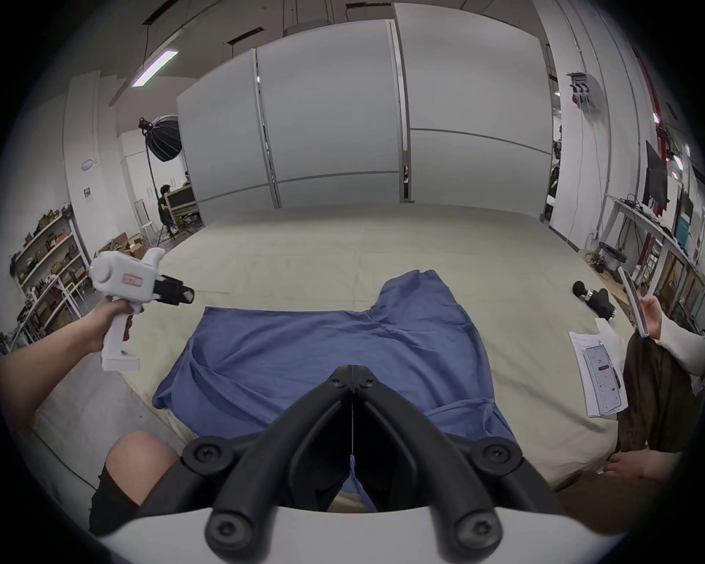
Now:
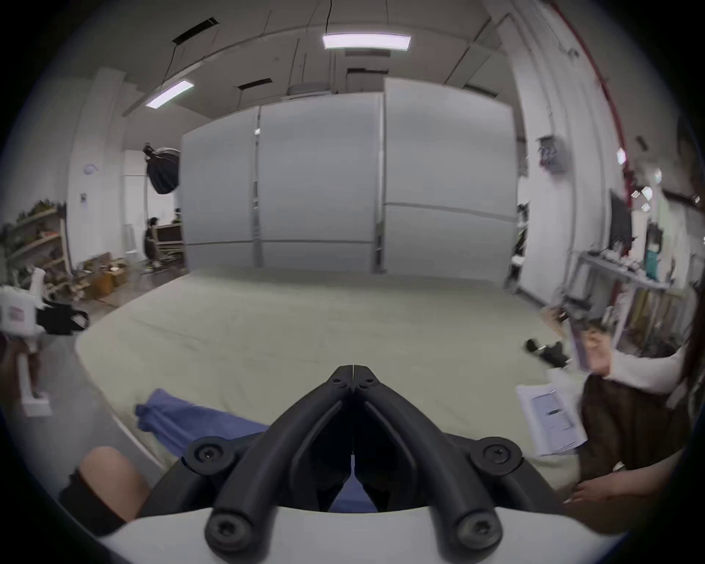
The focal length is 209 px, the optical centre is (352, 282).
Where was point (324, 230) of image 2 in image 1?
[345, 162]
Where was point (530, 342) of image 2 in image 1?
[578, 284]
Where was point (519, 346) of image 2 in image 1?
[567, 287]
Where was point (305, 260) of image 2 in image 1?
[327, 197]
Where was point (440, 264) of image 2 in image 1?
[472, 196]
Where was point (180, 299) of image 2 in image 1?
[197, 255]
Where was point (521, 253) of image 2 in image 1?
[553, 194]
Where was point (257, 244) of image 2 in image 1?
[274, 186]
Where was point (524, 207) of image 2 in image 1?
[556, 144]
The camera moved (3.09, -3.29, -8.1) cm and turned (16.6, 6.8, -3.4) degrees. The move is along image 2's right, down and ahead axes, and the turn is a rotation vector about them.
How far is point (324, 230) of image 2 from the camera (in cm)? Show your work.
Same point in image 1: (345, 162)
Lens distortion: too large to triangulate
Depth ≈ 156.9 cm
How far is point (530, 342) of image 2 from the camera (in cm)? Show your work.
Same point in image 1: (578, 284)
Lens distortion: too large to triangulate
Depth ≈ 49.6 cm
